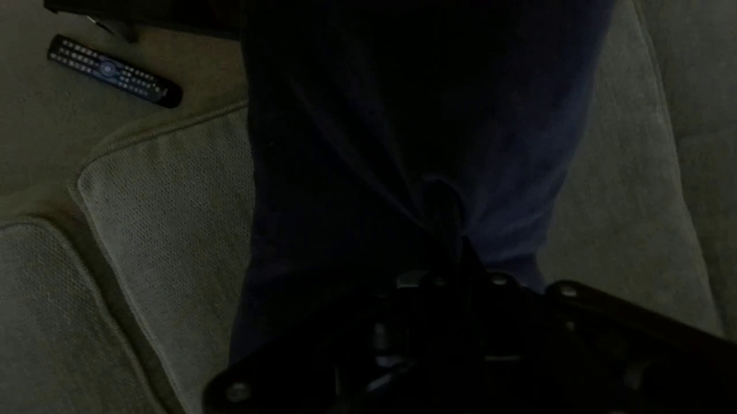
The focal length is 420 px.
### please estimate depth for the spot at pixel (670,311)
0.471 metres

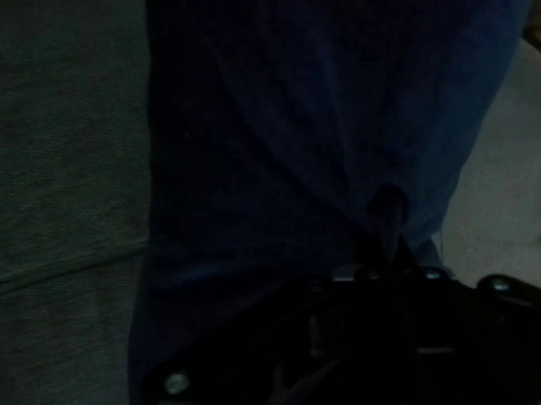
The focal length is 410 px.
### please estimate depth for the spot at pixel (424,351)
0.093 metres

